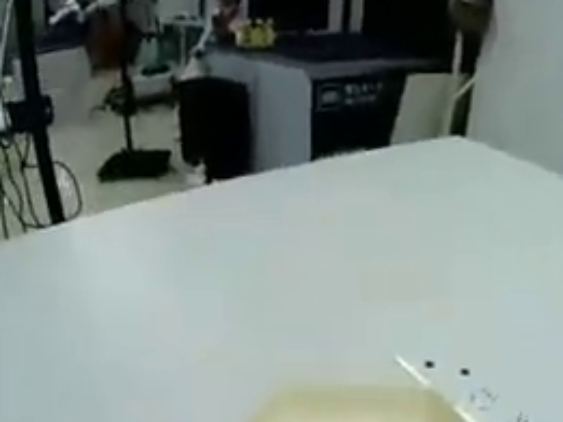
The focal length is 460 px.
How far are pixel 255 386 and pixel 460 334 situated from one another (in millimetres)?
207

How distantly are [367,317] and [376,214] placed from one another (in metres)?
0.236

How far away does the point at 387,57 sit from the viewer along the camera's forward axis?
2.318m

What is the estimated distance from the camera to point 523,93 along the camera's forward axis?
2.138 m

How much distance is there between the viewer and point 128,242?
58.8 cm

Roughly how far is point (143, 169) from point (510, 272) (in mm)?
2688

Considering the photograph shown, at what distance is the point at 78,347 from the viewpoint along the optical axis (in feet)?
1.333

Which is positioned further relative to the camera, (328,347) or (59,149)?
(59,149)

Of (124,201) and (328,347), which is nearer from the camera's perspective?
(328,347)

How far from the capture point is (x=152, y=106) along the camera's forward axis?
4296 millimetres

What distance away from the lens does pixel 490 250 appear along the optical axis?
55.5 centimetres

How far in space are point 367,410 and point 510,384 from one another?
141 millimetres

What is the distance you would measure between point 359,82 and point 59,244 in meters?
1.913

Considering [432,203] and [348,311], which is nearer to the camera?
[348,311]

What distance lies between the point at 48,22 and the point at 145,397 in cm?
451.5

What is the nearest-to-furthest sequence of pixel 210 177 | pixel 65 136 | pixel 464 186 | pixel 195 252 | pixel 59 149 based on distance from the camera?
pixel 195 252 → pixel 464 186 → pixel 210 177 → pixel 59 149 → pixel 65 136

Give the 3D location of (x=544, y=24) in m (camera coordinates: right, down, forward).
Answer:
(1.312, -0.986, 1.916)

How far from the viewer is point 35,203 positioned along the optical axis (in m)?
2.641

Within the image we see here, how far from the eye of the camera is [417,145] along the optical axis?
3.085 ft

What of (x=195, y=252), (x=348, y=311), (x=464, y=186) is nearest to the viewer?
(x=348, y=311)

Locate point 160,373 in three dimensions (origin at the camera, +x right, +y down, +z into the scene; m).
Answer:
(-0.111, 0.144, 0.382)

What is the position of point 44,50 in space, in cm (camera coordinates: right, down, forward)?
(-230.6, -153.7, 376.1)

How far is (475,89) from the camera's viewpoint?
2.390m
